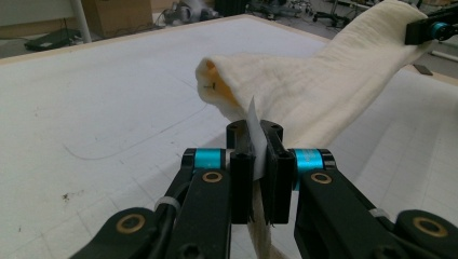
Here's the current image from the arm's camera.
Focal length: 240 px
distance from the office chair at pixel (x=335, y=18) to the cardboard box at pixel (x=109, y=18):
110.7 inches
